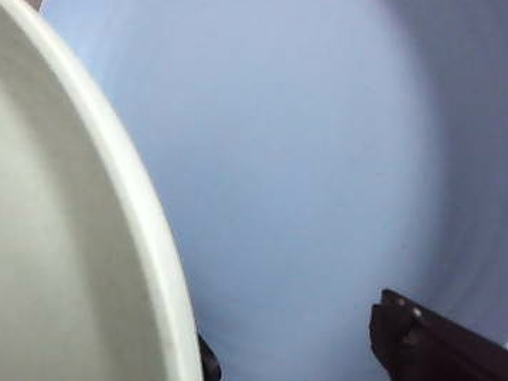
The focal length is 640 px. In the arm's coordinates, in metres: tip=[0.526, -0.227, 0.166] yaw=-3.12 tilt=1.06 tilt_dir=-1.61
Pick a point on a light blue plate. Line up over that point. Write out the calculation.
Light blue plate: at (336, 142)
Where the gripper would land: (160, 315)
Error right in the image ≈ 0.060 m
Error up in the image ≈ 0.078 m
Image right, in the arm's axes = (cos(yaw), sin(yaw)) = (cos(-3.12), sin(-3.12)) = (-1.000, -0.022)
Image up, in the arm's axes = (-sin(yaw), cos(yaw)) = (0.022, -1.000)
Move = error right × image right + error up × image up = 0.060 × (-1.000, -0.022) + 0.078 × (0.022, -1.000) = (-0.058, -0.079) m
New position = tip + move = (0.526, -0.227) + (-0.058, -0.079) = (0.468, -0.306) m
Distance to move = √((-0.058)² + (-0.079)²) = 0.098 m
Lined up before moving (within 0.02 m)? 0.098 ≥ 0.02, so no
